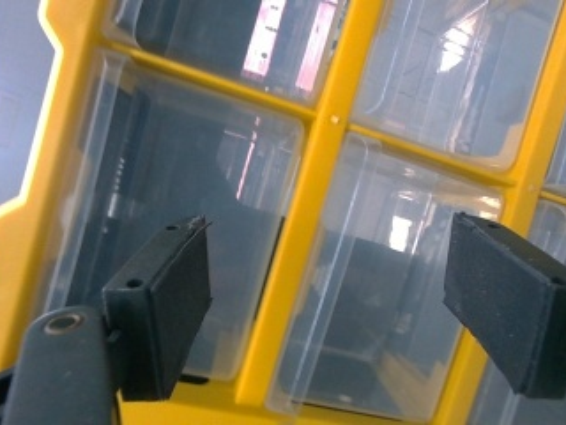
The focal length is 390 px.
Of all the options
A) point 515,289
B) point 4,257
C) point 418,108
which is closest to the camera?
point 515,289

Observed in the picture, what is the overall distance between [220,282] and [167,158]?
0.175 feet

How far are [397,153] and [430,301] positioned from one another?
70 millimetres

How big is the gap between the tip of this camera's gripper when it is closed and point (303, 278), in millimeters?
45

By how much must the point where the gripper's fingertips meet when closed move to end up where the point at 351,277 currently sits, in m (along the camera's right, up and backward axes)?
(0.015, -0.020, -0.052)

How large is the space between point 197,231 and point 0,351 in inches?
3.68

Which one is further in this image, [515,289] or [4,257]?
[4,257]

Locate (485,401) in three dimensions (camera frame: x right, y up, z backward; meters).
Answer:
(0.094, -0.088, -0.173)

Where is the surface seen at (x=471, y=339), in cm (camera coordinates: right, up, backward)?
(8.6, -5.8, -17.1)

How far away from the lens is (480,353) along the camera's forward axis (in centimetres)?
17.2

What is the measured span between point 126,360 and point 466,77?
0.549 feet

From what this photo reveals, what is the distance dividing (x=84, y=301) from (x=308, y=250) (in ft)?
0.288

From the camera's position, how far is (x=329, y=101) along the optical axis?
15.0cm

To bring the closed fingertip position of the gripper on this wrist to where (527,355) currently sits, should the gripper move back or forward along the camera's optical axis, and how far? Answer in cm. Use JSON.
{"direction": "back", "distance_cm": 3.9}

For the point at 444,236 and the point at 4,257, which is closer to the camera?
the point at 4,257

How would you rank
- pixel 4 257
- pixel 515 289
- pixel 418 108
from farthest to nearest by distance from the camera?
pixel 418 108
pixel 4 257
pixel 515 289

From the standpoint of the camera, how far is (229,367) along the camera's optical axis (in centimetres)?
16.1

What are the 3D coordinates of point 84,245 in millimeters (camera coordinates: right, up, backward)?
(-73, -12, -143)

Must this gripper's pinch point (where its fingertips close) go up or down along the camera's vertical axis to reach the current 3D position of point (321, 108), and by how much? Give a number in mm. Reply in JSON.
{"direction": "up", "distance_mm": 48}

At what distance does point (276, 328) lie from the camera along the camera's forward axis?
154 mm

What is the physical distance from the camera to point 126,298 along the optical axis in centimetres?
7.0

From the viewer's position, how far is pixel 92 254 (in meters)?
0.147

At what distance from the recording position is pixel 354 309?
0.167m

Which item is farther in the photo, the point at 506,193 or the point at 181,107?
the point at 506,193

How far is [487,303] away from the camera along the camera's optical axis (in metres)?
0.088

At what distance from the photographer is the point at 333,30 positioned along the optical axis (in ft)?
0.501

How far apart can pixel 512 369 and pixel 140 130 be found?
13.9cm
